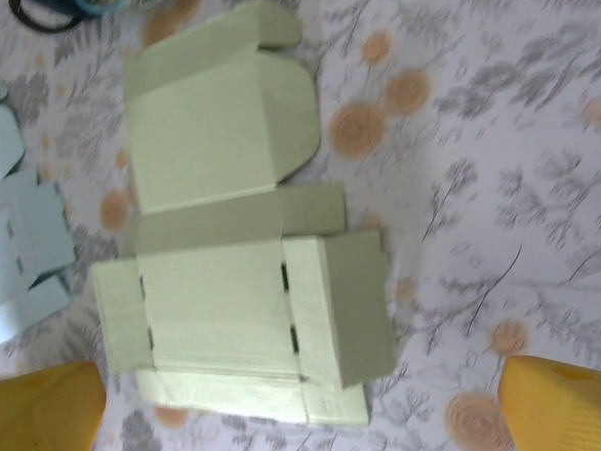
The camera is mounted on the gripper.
Input: Find any box and give the pixel.
Output: (x=223, y=289)
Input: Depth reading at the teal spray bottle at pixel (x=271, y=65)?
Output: I don't see any teal spray bottle in this image.
